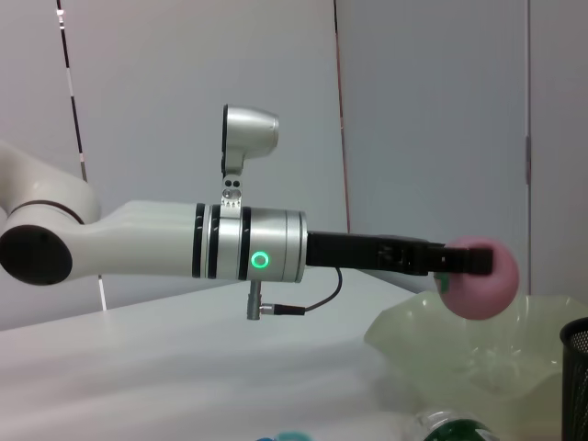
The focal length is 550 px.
[request] Depth estimate for the plate at (458, 334), please.
(A) 287 mm
(B) 549 mm
[reply] B
[request] Is the surface at (265, 365) more in the foreground than the surface at (57, 165)?
(A) Yes
(B) No
[reply] A
[request] Let me know the depth of the surface at (170, 245).
(A) 205 mm
(B) 383 mm
[reply] B
[request] Measured from the camera, is the surface at (231, 197) farther than the surface at (404, 158)?
(A) No
(B) Yes
[reply] A
[request] I'd like the distance from the camera to the surface at (19, 107).
(A) 724 mm
(B) 1261 mm
[reply] A
[request] At what distance from the camera does the surface at (374, 285) appear?
(A) 549 mm
(B) 368 mm
(C) 818 mm
[reply] C
